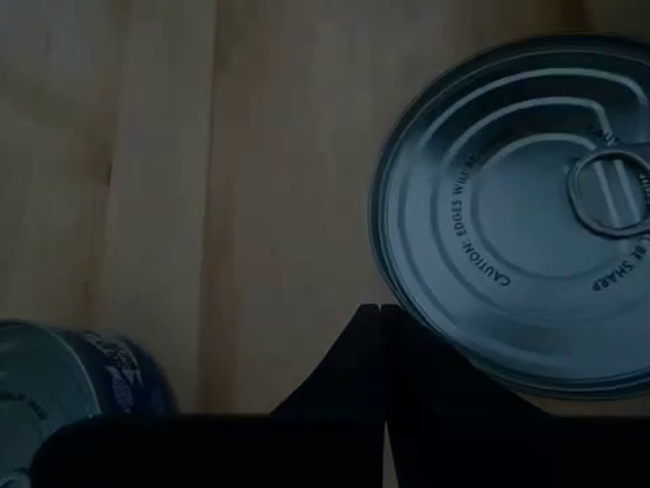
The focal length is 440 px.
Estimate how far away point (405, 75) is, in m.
0.15
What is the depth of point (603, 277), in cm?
9.7
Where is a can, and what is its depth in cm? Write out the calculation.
Position in the image: (568, 194)
Endpoints: (568, 35), (568, 397)
Span in the image = 397 - 35 = 362 px
Actual span ≈ 8.6 cm
Distance = focal length * actual span / span in the image = 440 * 8.6 / 362 = 10.5 cm
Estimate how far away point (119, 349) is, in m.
0.14
